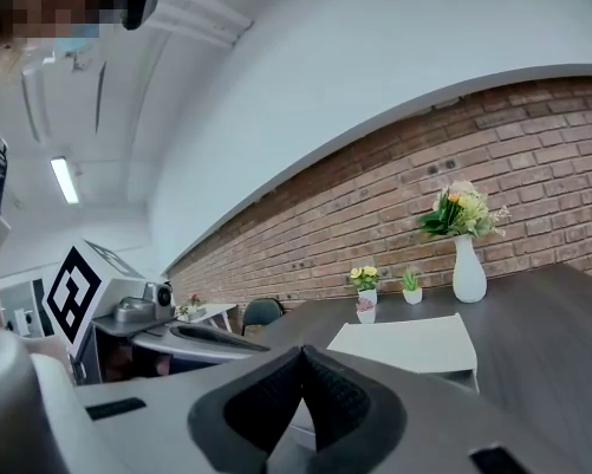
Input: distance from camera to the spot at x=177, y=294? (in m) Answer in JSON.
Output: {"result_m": 2.727}
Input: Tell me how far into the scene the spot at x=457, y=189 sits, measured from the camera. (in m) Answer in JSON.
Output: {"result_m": 0.377}
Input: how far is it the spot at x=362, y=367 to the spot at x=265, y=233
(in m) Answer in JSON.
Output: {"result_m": 1.083}
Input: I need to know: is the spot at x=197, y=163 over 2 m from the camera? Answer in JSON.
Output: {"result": false}
